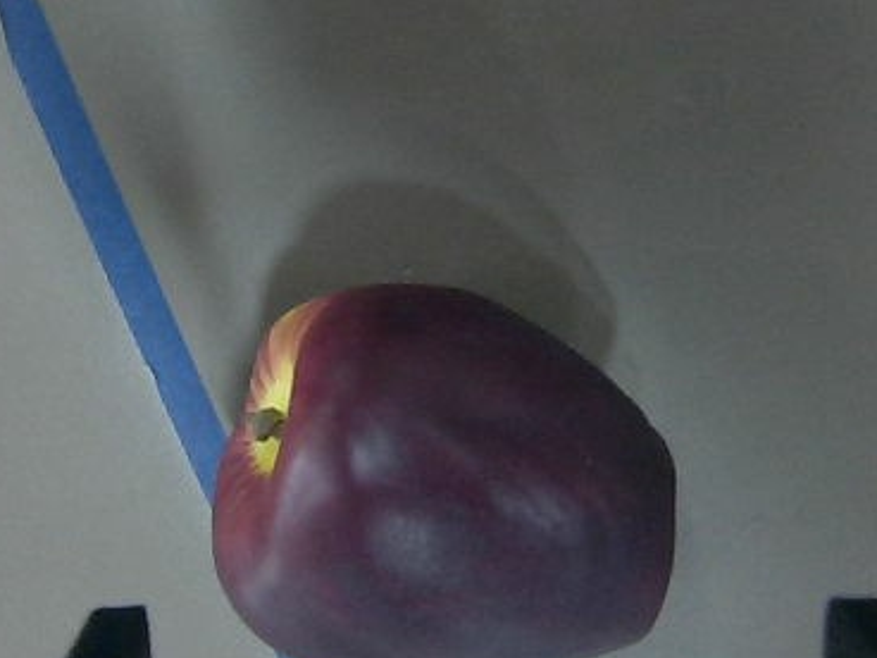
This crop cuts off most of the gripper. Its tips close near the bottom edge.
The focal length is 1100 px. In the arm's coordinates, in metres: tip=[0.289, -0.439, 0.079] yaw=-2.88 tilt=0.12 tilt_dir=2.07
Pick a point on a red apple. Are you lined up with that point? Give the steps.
Red apple: pixel (444, 506)
Where the gripper would land: (467, 551)
Error right in the picture ≈ -0.004 m
Error up in the picture ≈ 0.007 m
Picture right, in the arm's axes = (cos(yaw), sin(yaw)) = (cos(-2.88), sin(-2.88)) = (-0.966, -0.259)
Picture up, in the arm's axes = (-sin(yaw), cos(yaw)) = (0.259, -0.966)
Move = error right · picture right + error up · picture up = -0.004 · (-0.966, -0.259) + 0.007 · (0.259, -0.966) = (0.006, -0.006) m
Target = tip + move = (0.289, -0.439) + (0.006, -0.006) = (0.295, -0.445) m
Length of the move = √(0.006² + (-0.006)²) = 0.008 m
Lined up (within 0.02 m)? 0.008 < 0.02, so yes
